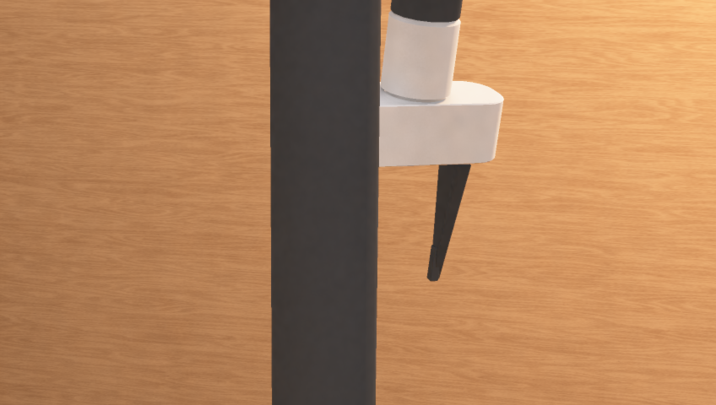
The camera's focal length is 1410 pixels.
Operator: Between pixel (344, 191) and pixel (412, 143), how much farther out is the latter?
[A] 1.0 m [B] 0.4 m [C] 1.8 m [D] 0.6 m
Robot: [B]
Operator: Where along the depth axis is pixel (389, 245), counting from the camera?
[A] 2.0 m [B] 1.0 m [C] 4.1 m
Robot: [C]
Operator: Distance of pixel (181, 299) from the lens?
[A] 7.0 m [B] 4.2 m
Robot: [B]
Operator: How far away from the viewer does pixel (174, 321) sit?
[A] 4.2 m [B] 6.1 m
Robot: [A]
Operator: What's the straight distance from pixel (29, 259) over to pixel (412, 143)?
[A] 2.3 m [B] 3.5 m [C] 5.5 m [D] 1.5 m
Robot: [B]
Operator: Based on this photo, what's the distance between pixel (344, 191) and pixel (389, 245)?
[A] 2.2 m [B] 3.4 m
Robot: [B]
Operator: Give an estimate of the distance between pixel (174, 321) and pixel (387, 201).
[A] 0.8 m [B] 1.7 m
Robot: [A]
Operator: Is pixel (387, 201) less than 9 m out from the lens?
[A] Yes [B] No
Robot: [A]
